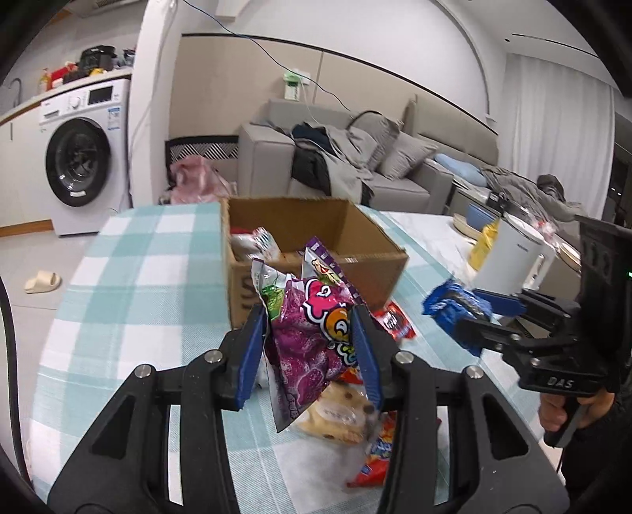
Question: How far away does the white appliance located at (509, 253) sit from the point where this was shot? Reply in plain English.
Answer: Relative to the camera, the white appliance located at (509, 253) sits at a depth of 59.6cm.

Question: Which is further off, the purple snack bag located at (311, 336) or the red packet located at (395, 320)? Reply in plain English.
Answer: Checking the purple snack bag located at (311, 336) against the red packet located at (395, 320), the farther from the camera turns out to be the red packet.

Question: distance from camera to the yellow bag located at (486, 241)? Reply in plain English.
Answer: The camera's distance to the yellow bag located at (486, 241) comes out to 83.9cm.

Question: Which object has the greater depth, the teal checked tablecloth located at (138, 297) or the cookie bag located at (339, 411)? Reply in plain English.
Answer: As for the teal checked tablecloth located at (138, 297) and the cookie bag located at (339, 411), the farther away is the teal checked tablecloth.

